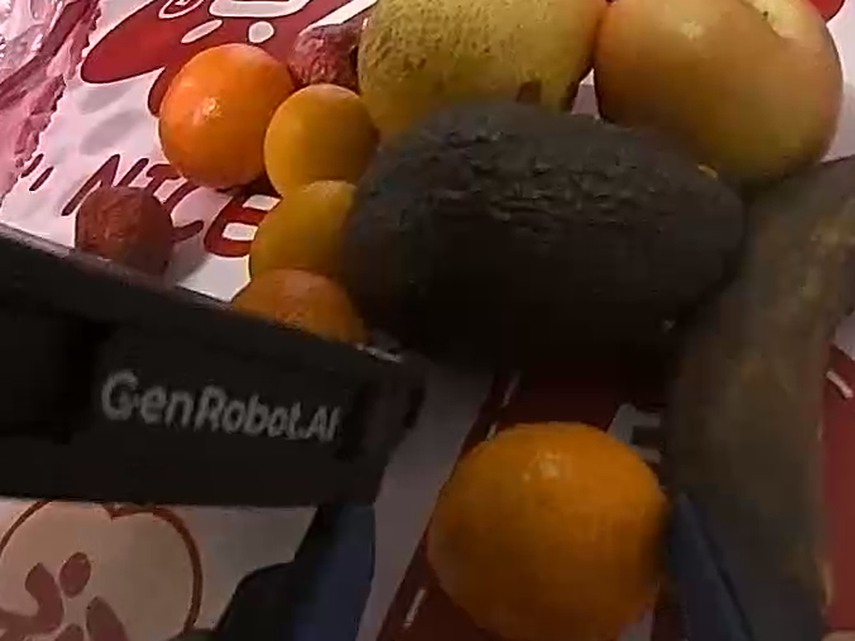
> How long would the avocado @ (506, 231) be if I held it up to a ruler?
77 mm
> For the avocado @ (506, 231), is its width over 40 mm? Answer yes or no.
Yes
